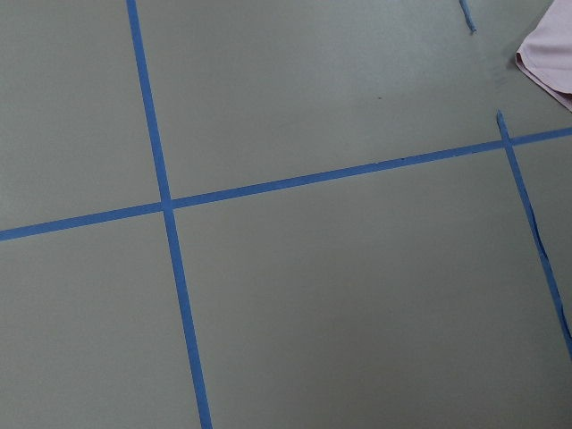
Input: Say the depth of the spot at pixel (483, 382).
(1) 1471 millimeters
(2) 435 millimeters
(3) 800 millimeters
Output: (2) 435 millimeters
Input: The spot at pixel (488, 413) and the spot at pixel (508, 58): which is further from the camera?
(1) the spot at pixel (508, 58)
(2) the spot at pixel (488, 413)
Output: (1) the spot at pixel (508, 58)
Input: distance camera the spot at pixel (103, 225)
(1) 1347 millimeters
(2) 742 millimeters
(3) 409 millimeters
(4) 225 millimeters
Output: (3) 409 millimeters
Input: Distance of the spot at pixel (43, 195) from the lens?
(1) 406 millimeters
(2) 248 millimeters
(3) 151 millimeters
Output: (1) 406 millimeters
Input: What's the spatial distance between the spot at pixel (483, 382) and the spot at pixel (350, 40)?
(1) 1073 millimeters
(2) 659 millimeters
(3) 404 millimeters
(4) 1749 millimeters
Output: (3) 404 millimeters
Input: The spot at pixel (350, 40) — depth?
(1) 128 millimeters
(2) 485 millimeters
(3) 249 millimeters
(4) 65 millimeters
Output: (2) 485 millimeters
